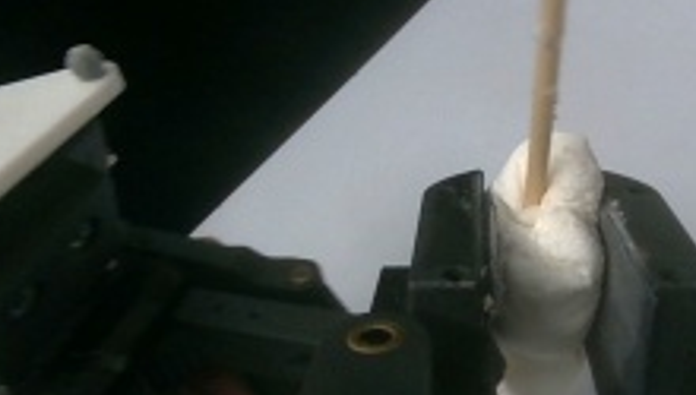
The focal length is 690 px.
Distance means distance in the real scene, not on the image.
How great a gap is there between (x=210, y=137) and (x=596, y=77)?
831mm

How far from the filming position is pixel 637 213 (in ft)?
0.276

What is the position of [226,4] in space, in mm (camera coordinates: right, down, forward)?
(-165, -271, 1007)

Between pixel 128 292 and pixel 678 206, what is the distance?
184mm

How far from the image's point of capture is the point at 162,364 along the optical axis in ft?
0.555

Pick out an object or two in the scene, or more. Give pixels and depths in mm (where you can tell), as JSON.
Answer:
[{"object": "skewer", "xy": [555, 7]}, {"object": "marshmallow", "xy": [545, 276], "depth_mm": 87}]

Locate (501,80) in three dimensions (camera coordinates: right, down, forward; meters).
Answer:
(0.082, -0.062, 0.357)

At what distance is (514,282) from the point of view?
0.089 metres

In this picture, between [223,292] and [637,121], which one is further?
[637,121]

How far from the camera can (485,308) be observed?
7.6 centimetres

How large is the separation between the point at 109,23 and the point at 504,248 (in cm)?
97.9

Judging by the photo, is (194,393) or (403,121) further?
(403,121)

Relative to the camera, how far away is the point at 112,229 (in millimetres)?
165

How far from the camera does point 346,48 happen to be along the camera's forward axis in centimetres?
107.5

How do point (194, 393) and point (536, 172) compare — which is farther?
point (194, 393)

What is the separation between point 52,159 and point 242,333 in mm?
55

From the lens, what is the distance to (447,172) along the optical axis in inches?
13.41

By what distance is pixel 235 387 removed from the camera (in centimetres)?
17.4
